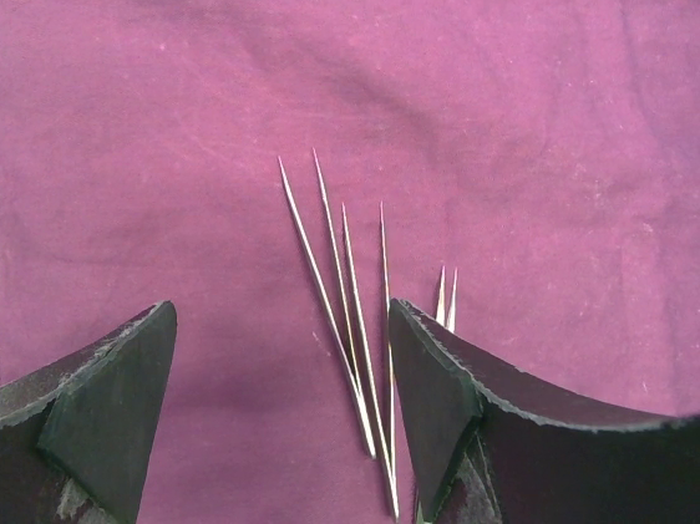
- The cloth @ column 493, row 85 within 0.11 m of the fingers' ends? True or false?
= False.
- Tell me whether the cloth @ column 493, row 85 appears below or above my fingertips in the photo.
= Above.
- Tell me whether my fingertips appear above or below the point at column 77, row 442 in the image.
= Above.
